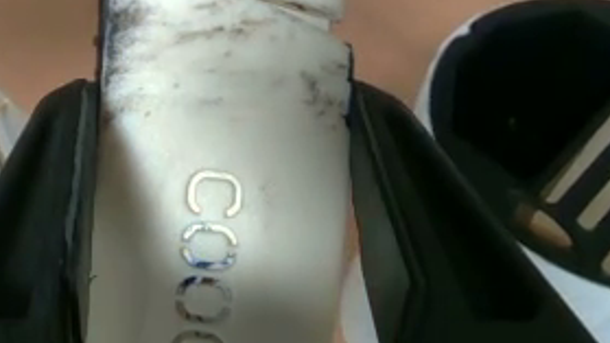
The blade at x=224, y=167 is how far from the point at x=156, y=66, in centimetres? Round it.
2

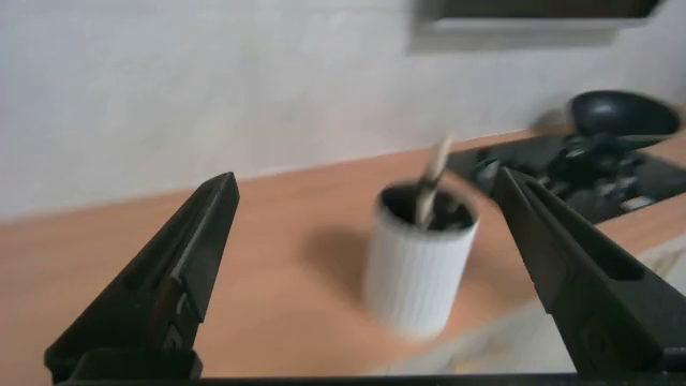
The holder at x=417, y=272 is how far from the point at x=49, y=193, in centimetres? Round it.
80

